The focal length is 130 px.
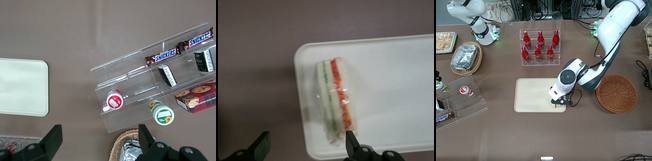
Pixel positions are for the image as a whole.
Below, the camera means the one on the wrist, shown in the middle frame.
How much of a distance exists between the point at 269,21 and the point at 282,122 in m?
0.215

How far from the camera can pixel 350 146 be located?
0.411ft

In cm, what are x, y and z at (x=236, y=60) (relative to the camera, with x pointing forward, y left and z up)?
(26.3, 18.4, 4.3)

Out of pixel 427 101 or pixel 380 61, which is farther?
pixel 427 101

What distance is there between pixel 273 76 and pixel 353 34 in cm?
18.4

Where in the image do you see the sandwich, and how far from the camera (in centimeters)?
(336,101), 20.9 centimeters

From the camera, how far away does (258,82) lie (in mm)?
274

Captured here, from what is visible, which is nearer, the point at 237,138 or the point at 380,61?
the point at 380,61

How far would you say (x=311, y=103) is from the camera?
28.4 centimetres

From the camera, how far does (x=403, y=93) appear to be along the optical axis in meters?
0.288

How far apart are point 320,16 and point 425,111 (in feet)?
1.026

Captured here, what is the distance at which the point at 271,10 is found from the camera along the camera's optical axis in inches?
9.63

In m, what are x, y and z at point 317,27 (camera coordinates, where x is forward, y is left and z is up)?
(0.253, 0.017, 0.107)

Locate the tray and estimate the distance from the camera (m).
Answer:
[394,83], 0.283 m

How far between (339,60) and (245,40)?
18.7 centimetres

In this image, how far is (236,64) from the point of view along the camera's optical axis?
26.4 centimetres

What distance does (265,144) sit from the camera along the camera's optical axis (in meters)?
0.128

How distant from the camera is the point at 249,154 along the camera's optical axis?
100mm

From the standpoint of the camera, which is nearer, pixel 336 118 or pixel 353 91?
pixel 336 118
